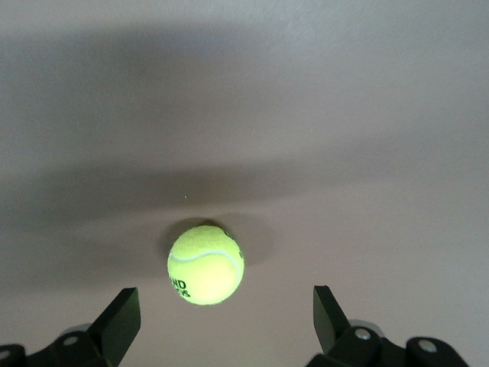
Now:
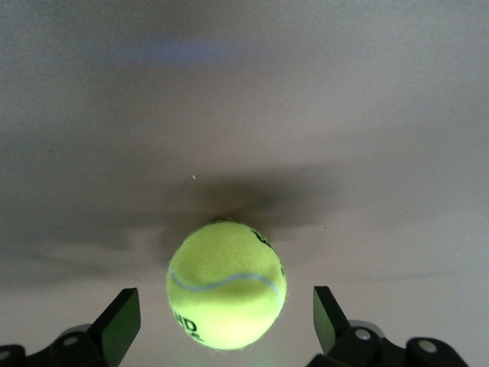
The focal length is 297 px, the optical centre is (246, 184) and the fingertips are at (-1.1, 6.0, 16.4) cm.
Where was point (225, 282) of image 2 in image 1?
[202, 255]
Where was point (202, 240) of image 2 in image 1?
[189, 234]
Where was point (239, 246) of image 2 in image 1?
[211, 236]
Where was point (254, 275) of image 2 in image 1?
[220, 251]
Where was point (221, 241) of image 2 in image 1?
[201, 234]
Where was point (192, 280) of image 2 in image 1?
[183, 255]
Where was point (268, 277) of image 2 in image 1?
[229, 254]
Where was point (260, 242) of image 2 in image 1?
[226, 235]
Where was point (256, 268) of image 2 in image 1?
[221, 248]
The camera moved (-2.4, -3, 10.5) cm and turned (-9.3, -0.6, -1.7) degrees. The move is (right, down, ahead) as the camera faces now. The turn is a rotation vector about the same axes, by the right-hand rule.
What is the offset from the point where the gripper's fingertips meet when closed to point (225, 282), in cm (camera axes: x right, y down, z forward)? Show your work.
Match in image 1: (202, 255)
Lens distortion: small
Without the rotation = (202, 255) rotated by (9.3, 0.6, 1.7) degrees = (205, 204)
Parallax in y = 204 - 282 = -78 px
Pixels from centre = 204 - 184 = 20 px
Depth = (focal length * move down - pixels from centre * move ahead) / parallax = (297 * (-3) - 20 * 10.5) / (-78) = (-891 - 210) / (-78) = -1101 / (-78) = 14.1 cm
Right of the camera = (x - centre x) * depth / focal length = (225 - 246) * 14.1 / 297 = -1.0 cm
Down from the camera = (y - centre y) * depth / focal length = (282 - 184) * 14.1 / 297 = 4.7 cm
Offset = (right, down, depth) - fingertips = (-1.0, 4.7, 14.1) - (-1.1, 6.0, 16.4) = (0.1, -1.3, -2.3) cm
Between the fingers? maybe
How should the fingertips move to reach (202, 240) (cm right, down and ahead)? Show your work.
Match in image 1: (189, 234)
Lens distortion: small
Without the rotation = (189, 234) rotated by (9.3, 0.6, 1.7) degrees = (192, 184)
Parallax in y = 184 - 240 = -56 px
Pixels from centre = 184 - 184 = 0 px
Depth = (focal length * move down - pixels from centre * move ahead) / parallax = (297 * (-3) - 0 * 10.5) / (-56) = (-891 - 0) / (-56) = -891 / (-56) = 15.9 cm
Right of the camera = (x - centre x) * depth / focal length = (202 - 246) * 15.9 / 297 = -2.4 cm
Down from the camera = (y - centre y) * depth / focal length = (240 - 184) * 15.9 / 297 = 3.0 cm
Offset = (right, down, depth) - fingertips = (-2.4, 3.0, 15.9) - (-1.1, 6.0, 16.4) = (-1.3, -3.0, -0.5) cm
Between the fingers? no
